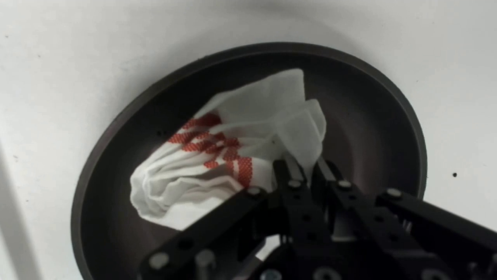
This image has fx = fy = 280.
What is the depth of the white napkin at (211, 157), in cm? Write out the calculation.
Real size ≈ 12.3 cm
Edge pixels: (131, 190), (322, 112)
Size in pixels = √((322 − 131)² + (190 − 112)²) = 206 px
Distance = focal length × real size ÷ size in pixels = 280 × 12.3 ÷ 206 = 16.7 cm
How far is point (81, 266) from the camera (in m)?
0.22
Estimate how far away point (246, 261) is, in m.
0.12
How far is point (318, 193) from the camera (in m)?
0.14
